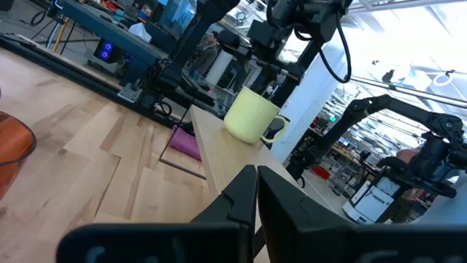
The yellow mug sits 13.5 inches from the gripper's fingertips.
